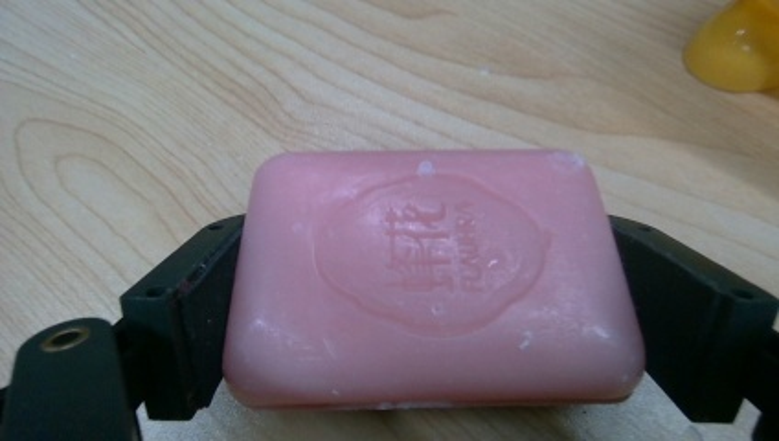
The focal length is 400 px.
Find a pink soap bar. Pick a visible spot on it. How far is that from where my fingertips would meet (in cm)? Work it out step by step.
Where the fingertips would meet: at (420, 243), depth ≈ 11.2 cm
Pink soap bar: at (430, 291), depth ≈ 6.8 cm
Ahead = object depth - fingertip depth = 6.8 - 11.2 = -4.4 cm
Right of the fingertips ≈ -0.2 cm
Down from the fingertips ≈ 0.5 cm
Distance = sqrt(ahead^2 + right^2 + down^2) = sqrt((-4.4)^2 + (-0.2)^2 + 0.5^2) = 4.4 cm
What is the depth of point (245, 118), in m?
0.128
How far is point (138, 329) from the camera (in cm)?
6.1
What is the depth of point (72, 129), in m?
0.126
